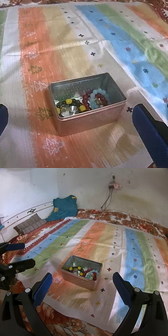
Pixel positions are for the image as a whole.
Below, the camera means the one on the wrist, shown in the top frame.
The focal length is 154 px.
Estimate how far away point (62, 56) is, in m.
0.49
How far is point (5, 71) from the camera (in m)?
0.41
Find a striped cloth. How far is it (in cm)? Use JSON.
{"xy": [17, 53], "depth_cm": 48.5}
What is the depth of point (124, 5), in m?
0.91
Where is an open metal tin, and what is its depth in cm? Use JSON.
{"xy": [87, 121], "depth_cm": 27.5}
